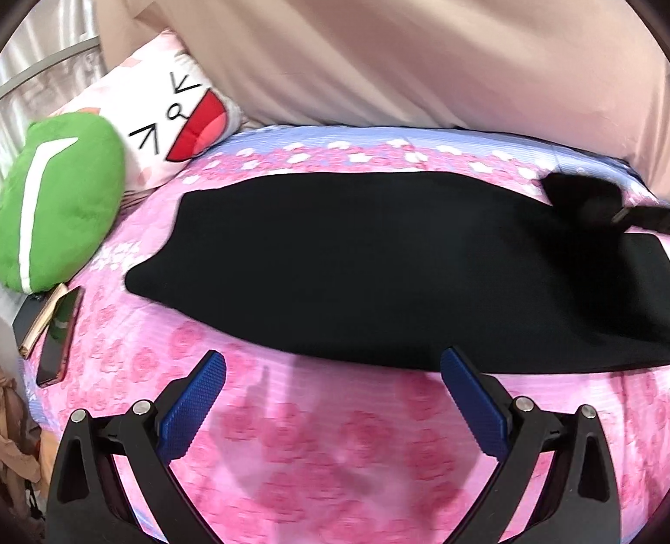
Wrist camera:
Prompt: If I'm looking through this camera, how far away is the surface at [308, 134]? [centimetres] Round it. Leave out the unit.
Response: 48

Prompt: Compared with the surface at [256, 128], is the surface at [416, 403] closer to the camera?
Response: yes

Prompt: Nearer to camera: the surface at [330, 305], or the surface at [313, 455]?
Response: surface at [313, 455]

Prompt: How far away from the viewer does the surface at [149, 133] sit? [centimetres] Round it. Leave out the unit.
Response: 37

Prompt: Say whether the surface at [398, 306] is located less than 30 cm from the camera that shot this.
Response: yes

